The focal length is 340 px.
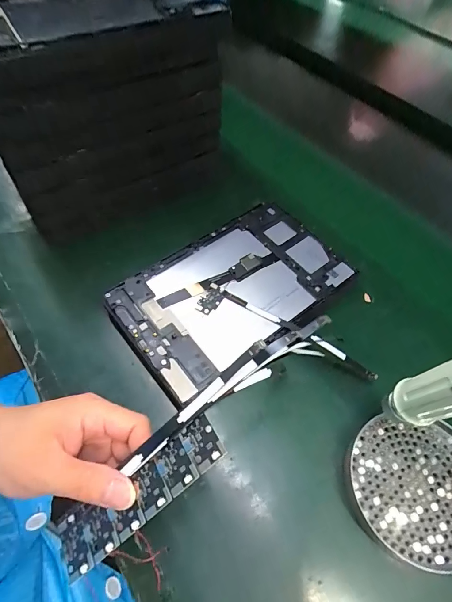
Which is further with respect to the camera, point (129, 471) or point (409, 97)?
point (409, 97)

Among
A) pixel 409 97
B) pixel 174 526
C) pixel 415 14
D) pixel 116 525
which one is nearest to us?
pixel 116 525

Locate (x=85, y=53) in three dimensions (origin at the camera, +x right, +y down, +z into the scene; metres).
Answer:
(-0.130, -0.228, 0.316)

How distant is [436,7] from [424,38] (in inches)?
4.36

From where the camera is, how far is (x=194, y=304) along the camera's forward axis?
1.158 ft

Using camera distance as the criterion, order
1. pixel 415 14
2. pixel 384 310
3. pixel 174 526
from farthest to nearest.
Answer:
pixel 415 14 > pixel 384 310 > pixel 174 526

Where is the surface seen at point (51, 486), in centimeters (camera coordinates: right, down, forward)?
(-10.4, 11.1, 20.5)

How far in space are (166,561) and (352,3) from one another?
62.17 inches

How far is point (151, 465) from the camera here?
0.711 feet

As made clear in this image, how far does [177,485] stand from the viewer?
0.204m

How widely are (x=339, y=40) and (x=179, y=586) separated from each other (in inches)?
61.08

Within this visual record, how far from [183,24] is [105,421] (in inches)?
14.87

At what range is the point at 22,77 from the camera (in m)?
0.285

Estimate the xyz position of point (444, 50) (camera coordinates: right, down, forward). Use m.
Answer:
(0.760, -0.871, 1.194)

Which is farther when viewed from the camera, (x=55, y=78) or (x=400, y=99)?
(x=400, y=99)

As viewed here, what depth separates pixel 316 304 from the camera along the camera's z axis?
0.360m

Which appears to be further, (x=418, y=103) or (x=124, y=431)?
(x=418, y=103)

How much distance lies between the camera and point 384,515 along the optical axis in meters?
0.271

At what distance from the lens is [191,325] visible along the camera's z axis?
348 mm

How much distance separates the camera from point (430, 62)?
48.29 inches

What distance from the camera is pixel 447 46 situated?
1.183 m

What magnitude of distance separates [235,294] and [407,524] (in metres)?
0.244

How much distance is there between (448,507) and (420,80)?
1.507m
